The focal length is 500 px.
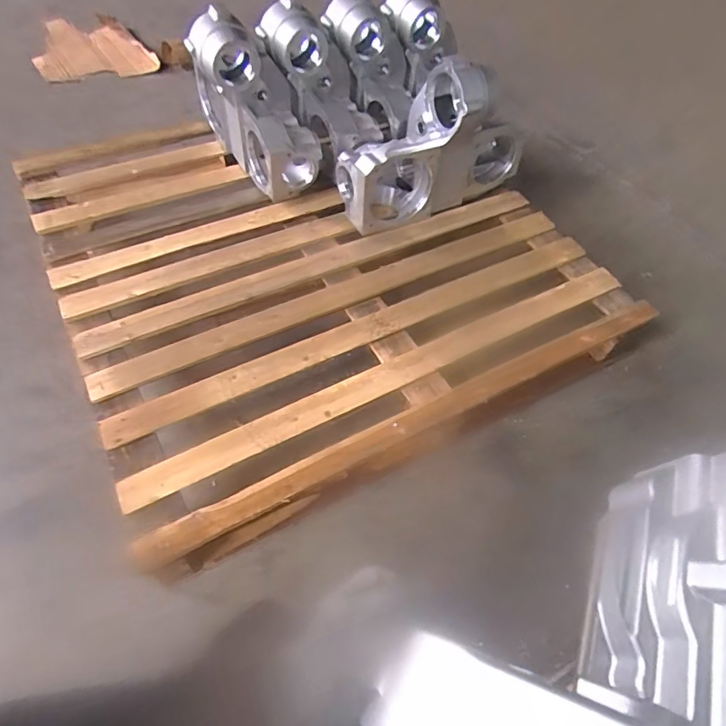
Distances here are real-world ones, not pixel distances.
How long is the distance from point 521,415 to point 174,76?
67.53 inches

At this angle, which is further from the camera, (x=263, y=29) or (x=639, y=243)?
(x=639, y=243)

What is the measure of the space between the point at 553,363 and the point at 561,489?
10.07 inches

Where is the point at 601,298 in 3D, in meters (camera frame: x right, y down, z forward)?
(0.525, -0.142, 1.095)

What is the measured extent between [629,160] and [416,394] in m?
1.203

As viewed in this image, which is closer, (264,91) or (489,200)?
(264,91)

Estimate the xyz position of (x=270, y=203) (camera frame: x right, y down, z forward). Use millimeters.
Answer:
(-224, -387, 1209)

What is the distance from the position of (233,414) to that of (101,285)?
0.389 m

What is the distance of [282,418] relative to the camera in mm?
892

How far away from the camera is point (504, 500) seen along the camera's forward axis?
38.71 inches

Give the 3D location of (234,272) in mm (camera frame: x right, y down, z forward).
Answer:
(-281, -199, 1090)

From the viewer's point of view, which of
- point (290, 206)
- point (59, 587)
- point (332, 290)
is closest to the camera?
point (59, 587)

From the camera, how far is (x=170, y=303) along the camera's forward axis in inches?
40.28

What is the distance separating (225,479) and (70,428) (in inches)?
13.40

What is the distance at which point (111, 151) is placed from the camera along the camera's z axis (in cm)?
133.0

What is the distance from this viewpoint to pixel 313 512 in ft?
3.100

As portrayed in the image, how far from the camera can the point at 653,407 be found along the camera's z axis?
112.8 centimetres

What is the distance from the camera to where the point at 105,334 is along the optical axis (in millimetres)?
968

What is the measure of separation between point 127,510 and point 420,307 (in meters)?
0.668

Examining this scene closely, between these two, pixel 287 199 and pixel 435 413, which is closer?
pixel 435 413

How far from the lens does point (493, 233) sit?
1.194 metres

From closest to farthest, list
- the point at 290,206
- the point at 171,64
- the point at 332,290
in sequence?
the point at 332,290, the point at 290,206, the point at 171,64

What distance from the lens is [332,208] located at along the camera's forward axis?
1.219 m
